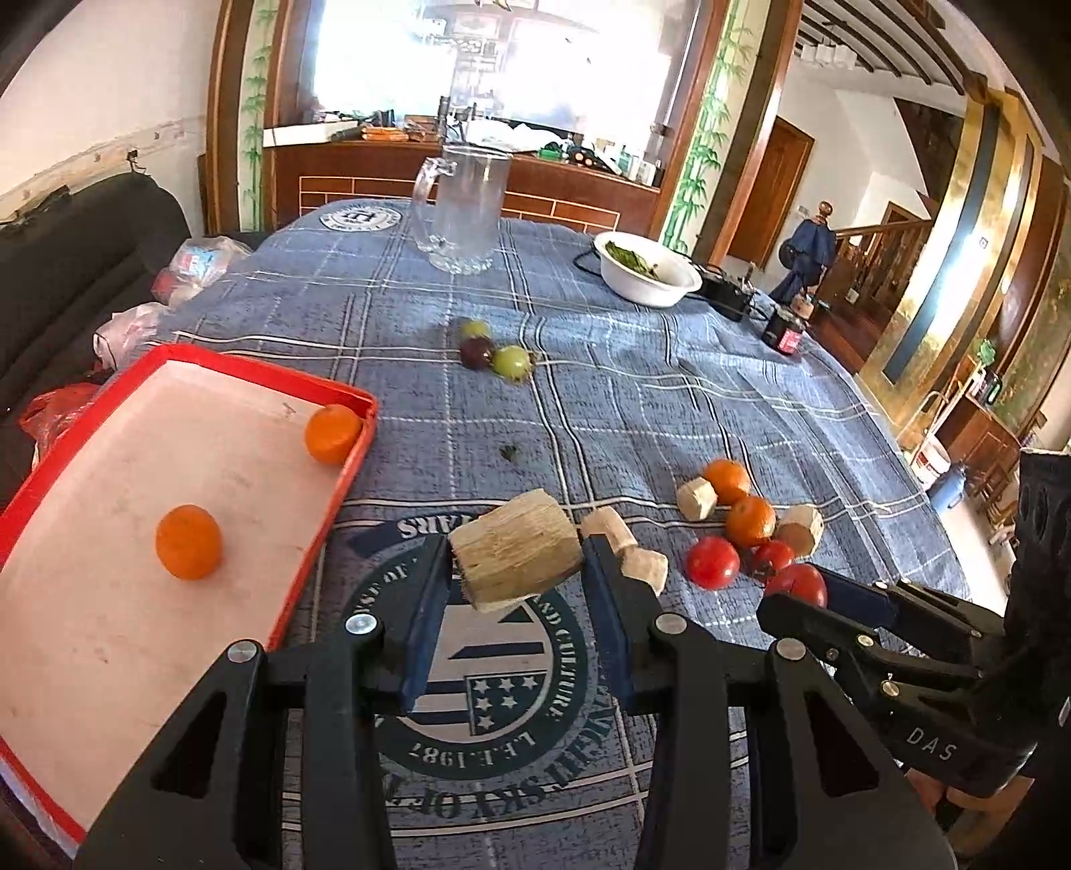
**Set the gripper width for the pale wooden block seen at x=522, y=548: how wide is it?
[A] 6.0 centimeters
[B] 18.6 centimeters
[C] 10.5 centimeters
[D] 3.4 centimeters**
[D] 3.4 centimeters

**Could you estimate how far the pale wooden block seen at x=522, y=548 is from the camera?
[A] 6.4 centimeters
[B] 11.0 centimeters**
[B] 11.0 centimeters

**What is the distance between the camera and the orange seen at x=187, y=533?
[A] 14.2 centimeters
[B] 71.8 centimeters
[C] 24.3 centimeters
[D] 41.8 centimeters**
[A] 14.2 centimeters

**What's the depth of the red-rimmed white tray seen at x=217, y=427 in this frame?
[A] 22.0 centimeters
[B] 34.8 centimeters**
[A] 22.0 centimeters

